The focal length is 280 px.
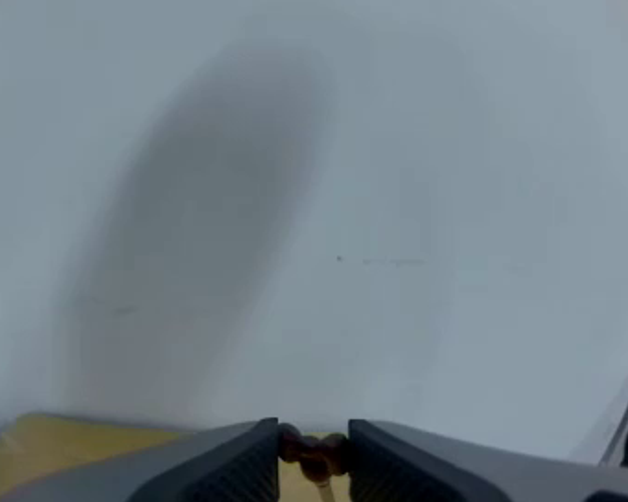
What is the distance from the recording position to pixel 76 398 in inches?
12.05

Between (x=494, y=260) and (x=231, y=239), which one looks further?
(x=494, y=260)

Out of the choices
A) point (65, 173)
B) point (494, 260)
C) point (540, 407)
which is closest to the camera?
point (65, 173)

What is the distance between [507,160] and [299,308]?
41.2 centimetres

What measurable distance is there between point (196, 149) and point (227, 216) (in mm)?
91

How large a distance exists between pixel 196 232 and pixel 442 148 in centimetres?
36.1

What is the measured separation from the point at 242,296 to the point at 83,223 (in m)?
0.230

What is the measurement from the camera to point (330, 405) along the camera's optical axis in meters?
0.381

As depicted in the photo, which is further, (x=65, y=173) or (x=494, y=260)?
(x=494, y=260)

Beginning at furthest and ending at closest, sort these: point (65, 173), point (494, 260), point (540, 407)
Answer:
point (540, 407)
point (494, 260)
point (65, 173)

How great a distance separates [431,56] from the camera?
368 millimetres

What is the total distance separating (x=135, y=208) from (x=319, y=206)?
23.2 cm

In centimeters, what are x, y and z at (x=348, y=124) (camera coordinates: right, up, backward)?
(4.6, 16.9, -35.5)

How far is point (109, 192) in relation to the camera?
0.304 metres

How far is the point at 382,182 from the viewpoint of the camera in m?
0.370

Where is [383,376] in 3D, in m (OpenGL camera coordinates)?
(0.109, -0.192, -0.393)

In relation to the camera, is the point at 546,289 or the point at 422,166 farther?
the point at 546,289

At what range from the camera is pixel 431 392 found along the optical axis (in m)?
0.414

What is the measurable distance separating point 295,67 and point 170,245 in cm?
28.0

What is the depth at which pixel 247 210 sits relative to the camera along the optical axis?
1.116 ft

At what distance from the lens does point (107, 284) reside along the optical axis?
311 mm

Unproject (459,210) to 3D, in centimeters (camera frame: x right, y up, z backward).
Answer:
(21.9, 6.5, -39.5)

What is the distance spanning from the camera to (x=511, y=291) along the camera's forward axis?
0.427m
